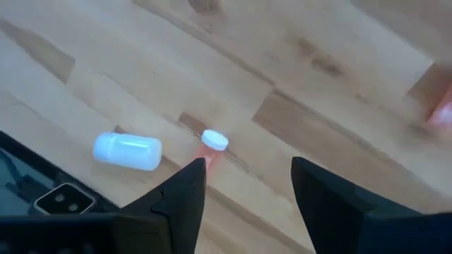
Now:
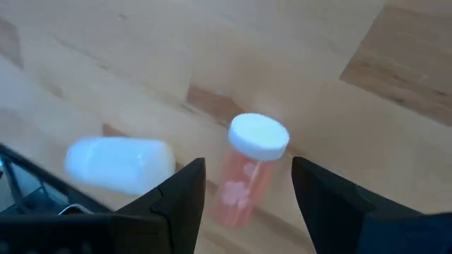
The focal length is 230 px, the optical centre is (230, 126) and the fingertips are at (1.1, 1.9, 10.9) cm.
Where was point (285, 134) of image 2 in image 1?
[227, 140]
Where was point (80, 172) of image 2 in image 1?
[105, 152]
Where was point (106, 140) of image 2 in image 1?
[123, 134]
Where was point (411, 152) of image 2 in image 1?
[277, 155]
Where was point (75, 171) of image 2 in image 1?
[101, 152]
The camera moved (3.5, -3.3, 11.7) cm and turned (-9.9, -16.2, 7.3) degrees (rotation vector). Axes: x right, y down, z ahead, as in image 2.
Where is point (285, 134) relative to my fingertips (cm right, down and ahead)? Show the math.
Same point in image 1: (227, 140)
Lens distortion: small
Corrected for the turn = (227, 140) rotated by (9.9, 16.2, -7.3) degrees = (293, 96)
Disparity in y = 96 - 134 = -38 px
Pixels from centre = 96 - 126 = -30 px
Depth = (focal length · move down - pixels from centre · move ahead) / disparity = (230 · (-3.3) - (-30) · 11.7) / (-38) = (-759 - (-351)) / (-38) = -408 / (-38) = 10.7 cm
Right of the camera = (x - centre x) · depth / focal length = (285 - 230) · 10.7 / 230 = 2.6 cm
Down from the camera = (y - centre y) · depth / focal length = (134 - 126) · 10.7 / 230 = 0.4 cm
From the fingertips = (right, down, depth) - fingertips = (2.6, 0.4, 10.7) - (1.1, 1.9, 10.9) = (1.5, -1.5, -0.2) cm
Between the fingers? maybe
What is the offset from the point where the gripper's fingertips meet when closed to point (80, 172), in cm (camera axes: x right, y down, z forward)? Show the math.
Same point in image 1: (105, 152)
Lens distortion: small
Corrected for the turn = (105, 152) rotated by (9.9, 16.2, -7.3) degrees = (182, 122)
Disparity in x = 182 - 80 = 102 px
Pixels from centre = 182 - 230 = -48 px
Depth = (focal length · move right - pixels from centre · move ahead) / disparity = (230 · 3.5 - (-48) · 11.7) / 102 = (805 - (-561.6)) / 102 = 1366.6 / 102 = 13.4 cm
Right of the camera = (x - centre x) · depth / focal length = (80 - 230) · 13.4 / 230 = -8.7 cm
Down from the camera = (y - centre y) · depth / focal length = (172 - 126) · 13.4 / 230 = 2.7 cm
From the fingertips = (right, down, depth) - fingertips = (-8.7, 2.7, 13.4) - (1.1, 1.9, 10.9) = (-9.8, 0.8, 2.5) cm
Between the fingers? no
